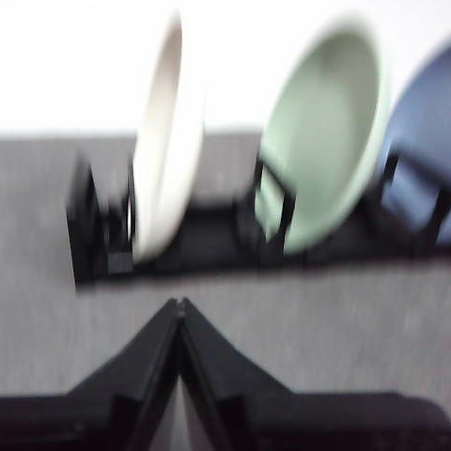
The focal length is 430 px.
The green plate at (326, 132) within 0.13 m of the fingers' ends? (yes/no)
No.
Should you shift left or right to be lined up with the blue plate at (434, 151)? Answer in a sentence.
The answer is right.
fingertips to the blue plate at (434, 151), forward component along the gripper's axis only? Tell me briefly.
0.348 m from the fingertips.
